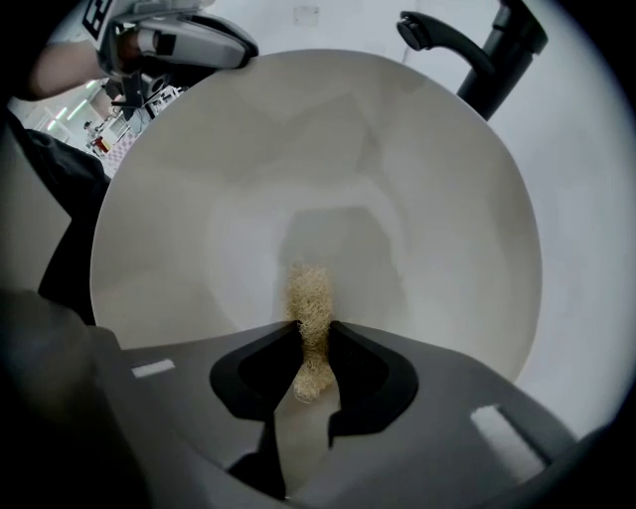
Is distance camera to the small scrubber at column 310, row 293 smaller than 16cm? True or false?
true
